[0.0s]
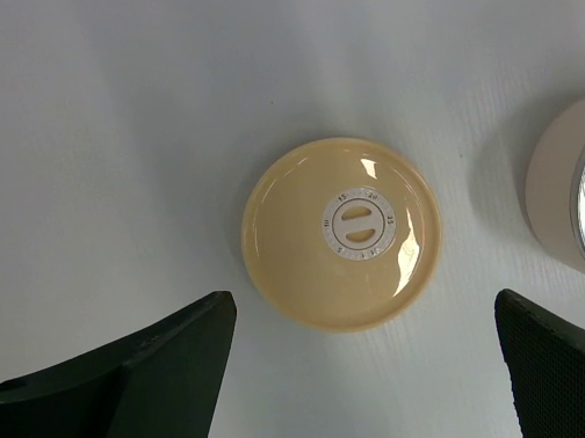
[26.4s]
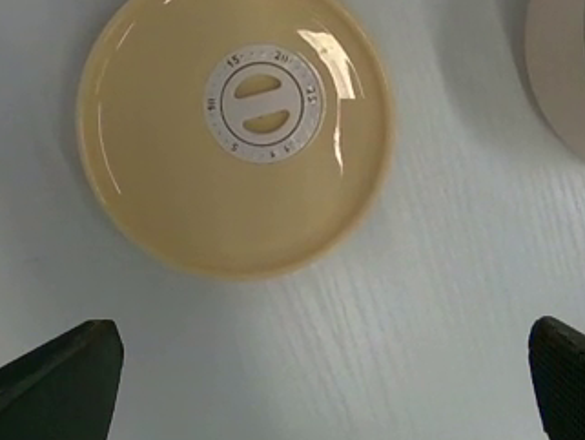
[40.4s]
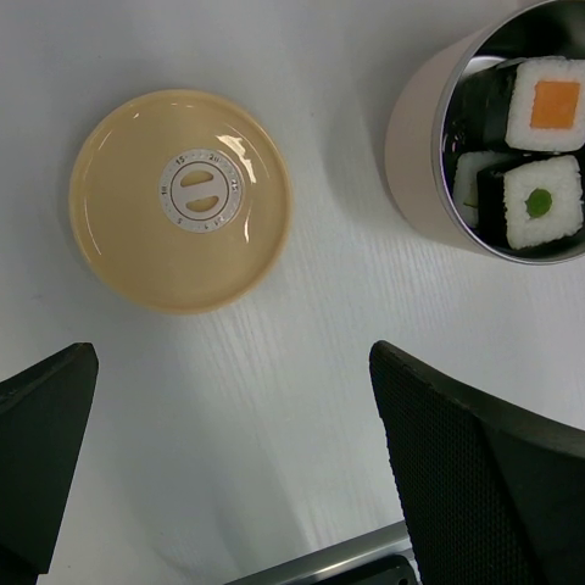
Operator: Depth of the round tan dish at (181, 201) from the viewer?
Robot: Around 0.250 meters.
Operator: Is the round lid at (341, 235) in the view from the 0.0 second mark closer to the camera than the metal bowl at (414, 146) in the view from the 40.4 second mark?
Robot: No.
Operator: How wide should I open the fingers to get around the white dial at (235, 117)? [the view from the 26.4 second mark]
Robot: Around 0.042 meters.
